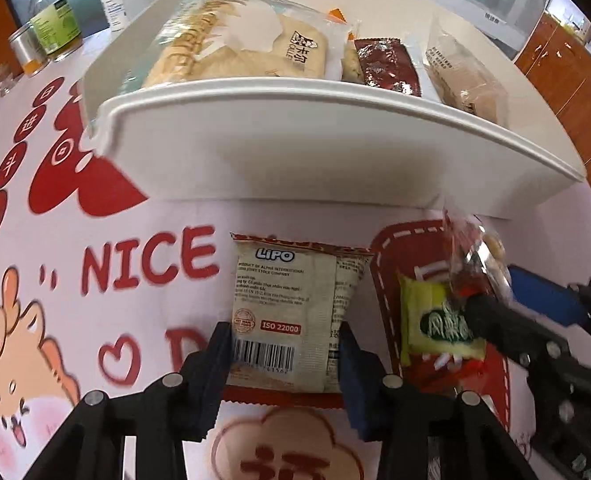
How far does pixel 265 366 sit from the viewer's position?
0.326 ft

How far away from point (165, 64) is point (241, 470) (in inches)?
7.87

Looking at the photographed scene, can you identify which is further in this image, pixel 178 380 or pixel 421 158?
pixel 421 158

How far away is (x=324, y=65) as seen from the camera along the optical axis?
13.9 centimetres

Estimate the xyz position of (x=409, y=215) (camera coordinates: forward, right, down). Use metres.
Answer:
(0.166, 0.074, -0.017)

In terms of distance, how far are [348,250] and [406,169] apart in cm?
5.1

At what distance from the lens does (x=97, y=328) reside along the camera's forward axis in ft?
0.39

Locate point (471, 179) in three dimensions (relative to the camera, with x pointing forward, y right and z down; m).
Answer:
(0.126, 0.098, -0.036)

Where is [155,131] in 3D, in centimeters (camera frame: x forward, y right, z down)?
(9.0, -5.4, -4.4)

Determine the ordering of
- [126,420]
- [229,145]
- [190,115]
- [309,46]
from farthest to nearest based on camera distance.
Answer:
[309,46] > [229,145] > [190,115] > [126,420]

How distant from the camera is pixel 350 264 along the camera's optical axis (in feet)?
0.38

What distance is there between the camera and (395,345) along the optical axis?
0.13 meters

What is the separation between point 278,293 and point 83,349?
0.12 m

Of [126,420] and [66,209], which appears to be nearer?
[126,420]

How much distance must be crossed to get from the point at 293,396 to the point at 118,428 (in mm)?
70

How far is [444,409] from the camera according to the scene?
0.06 m

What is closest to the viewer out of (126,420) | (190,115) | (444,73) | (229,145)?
(126,420)

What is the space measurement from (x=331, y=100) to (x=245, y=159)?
0.161 ft

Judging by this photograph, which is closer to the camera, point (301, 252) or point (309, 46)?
point (301, 252)

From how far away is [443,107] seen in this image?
0.08 m

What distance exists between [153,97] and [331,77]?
0.348ft

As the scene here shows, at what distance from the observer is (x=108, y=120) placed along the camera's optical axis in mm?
77

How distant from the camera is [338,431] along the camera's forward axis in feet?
0.37
